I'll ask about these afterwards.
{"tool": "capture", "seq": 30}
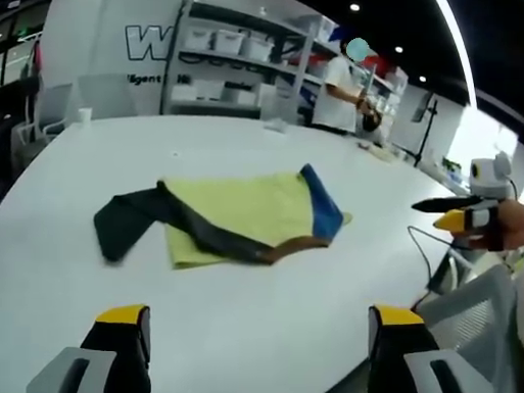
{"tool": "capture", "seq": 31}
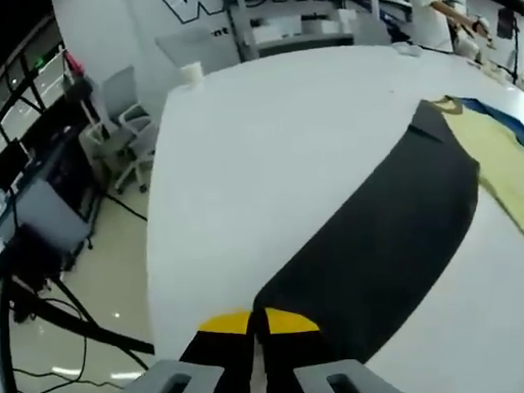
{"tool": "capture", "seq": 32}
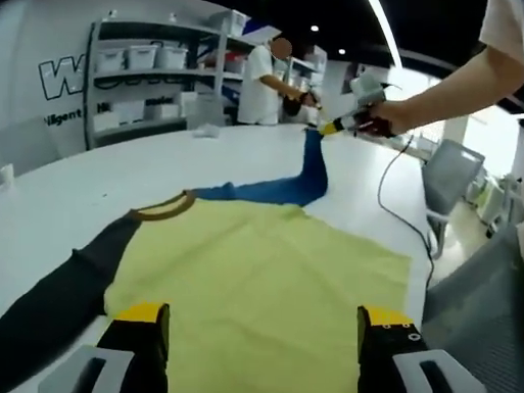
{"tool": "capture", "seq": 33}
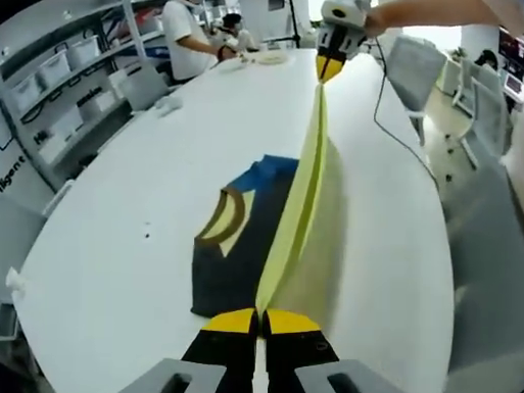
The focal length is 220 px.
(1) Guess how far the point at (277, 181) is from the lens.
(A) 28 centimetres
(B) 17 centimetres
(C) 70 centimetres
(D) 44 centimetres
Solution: D
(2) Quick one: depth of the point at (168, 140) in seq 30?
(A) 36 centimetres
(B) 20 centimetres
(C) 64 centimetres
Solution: C
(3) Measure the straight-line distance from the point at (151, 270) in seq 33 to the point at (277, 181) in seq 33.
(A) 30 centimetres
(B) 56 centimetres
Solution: A
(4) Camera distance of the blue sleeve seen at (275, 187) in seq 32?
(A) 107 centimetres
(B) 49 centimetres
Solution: B
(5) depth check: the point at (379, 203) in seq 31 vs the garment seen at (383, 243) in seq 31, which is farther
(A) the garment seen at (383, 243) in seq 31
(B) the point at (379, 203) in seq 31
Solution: B
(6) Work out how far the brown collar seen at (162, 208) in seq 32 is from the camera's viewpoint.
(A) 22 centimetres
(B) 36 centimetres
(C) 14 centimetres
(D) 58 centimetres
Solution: B
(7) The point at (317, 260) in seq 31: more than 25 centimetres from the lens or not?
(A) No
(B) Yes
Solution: A
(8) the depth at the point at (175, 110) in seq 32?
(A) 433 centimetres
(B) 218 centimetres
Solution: B
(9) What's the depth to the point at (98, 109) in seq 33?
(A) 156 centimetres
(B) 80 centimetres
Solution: A
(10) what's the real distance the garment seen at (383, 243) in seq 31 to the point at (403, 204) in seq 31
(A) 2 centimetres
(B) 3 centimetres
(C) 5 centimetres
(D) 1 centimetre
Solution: C
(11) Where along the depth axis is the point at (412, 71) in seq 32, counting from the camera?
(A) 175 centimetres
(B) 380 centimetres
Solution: B
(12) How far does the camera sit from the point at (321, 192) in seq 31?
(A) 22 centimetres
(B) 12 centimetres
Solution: A
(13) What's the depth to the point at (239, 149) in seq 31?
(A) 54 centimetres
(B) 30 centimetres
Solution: B
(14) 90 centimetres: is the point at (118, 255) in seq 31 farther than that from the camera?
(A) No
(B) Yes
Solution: B
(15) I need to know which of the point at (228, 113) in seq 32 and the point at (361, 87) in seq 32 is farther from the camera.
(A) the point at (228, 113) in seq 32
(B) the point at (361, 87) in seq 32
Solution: A
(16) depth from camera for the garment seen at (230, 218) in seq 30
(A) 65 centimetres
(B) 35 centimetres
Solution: B
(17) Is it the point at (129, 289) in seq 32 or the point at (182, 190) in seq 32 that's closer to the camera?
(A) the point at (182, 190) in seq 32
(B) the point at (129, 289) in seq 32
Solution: B
